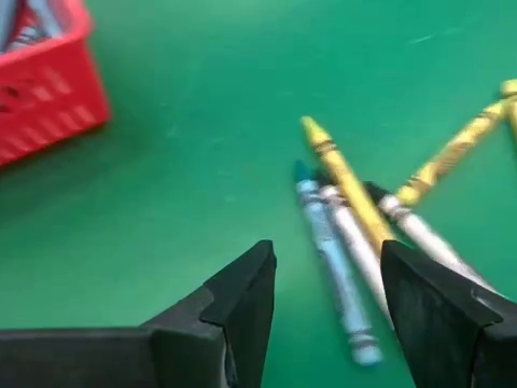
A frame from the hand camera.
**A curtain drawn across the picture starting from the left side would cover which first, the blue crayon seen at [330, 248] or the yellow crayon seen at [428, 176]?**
the blue crayon

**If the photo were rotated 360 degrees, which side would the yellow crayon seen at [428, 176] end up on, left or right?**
right

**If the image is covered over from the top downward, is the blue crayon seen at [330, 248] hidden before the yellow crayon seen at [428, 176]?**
no

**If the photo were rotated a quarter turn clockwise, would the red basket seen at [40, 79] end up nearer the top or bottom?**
top

